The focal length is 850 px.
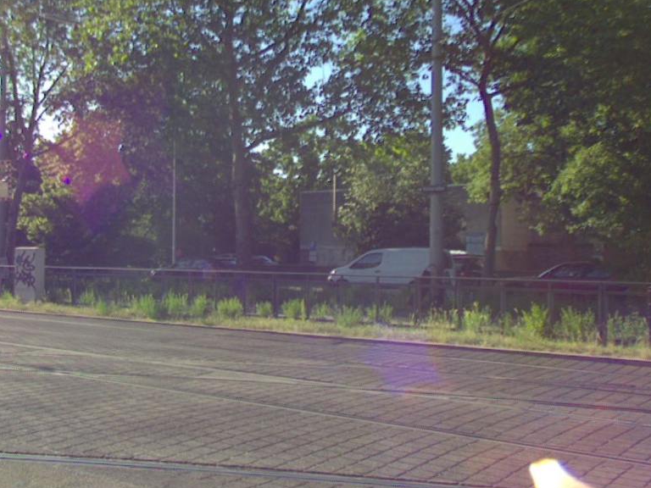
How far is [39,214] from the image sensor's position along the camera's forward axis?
183 ft

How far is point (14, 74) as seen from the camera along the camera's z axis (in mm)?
37621

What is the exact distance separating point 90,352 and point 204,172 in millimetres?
50163

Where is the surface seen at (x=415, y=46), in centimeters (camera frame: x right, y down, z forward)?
(267, -596, 2727)

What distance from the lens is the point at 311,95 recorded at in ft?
89.9

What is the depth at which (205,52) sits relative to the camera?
99.9ft

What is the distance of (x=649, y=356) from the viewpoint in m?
11.6

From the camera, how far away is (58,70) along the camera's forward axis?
34.7m

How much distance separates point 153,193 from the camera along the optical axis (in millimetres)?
58653

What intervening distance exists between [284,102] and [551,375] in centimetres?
2209

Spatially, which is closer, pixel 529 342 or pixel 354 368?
pixel 354 368

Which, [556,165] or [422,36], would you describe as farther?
[556,165]

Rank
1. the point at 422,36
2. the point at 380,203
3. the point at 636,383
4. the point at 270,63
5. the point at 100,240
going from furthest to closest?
the point at 380,203 > the point at 270,63 > the point at 100,240 > the point at 422,36 > the point at 636,383

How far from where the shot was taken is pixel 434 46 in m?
23.1

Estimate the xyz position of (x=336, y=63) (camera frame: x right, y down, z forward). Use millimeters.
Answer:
(310, -6095, 29894)

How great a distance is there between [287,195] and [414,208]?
31831 millimetres

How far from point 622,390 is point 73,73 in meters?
29.8

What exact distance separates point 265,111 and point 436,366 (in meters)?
23.8

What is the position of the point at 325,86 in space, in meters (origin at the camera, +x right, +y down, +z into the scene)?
(-0.08, -5.32, 30.08)

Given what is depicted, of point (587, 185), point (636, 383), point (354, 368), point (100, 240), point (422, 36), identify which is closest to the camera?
point (636, 383)

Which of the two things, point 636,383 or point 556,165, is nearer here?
point 636,383

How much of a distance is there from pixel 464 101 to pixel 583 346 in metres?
16.4

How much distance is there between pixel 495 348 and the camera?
497 inches
